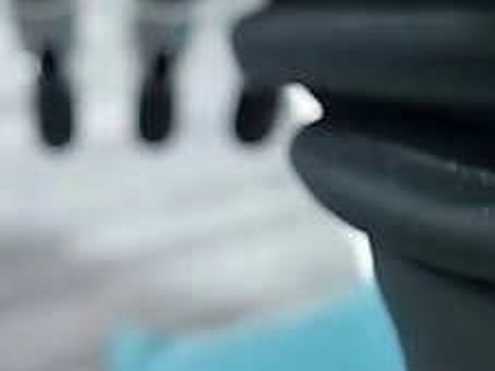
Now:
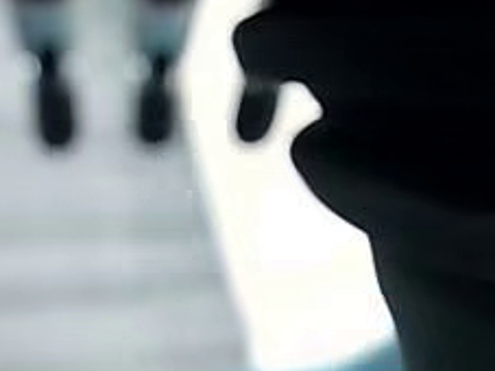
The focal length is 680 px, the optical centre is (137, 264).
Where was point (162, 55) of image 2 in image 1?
on the gripper
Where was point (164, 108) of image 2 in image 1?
on the gripper
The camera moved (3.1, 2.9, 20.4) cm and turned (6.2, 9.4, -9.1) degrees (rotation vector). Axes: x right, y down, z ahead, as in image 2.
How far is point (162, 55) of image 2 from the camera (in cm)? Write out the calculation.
Same point in image 1: it moves with the camera, so can't triangulate
Depth ≈ 16.4 cm
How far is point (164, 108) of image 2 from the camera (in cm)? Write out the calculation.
Same point in image 1: it moves with the camera, so can't triangulate
Depth ≈ 18.9 cm
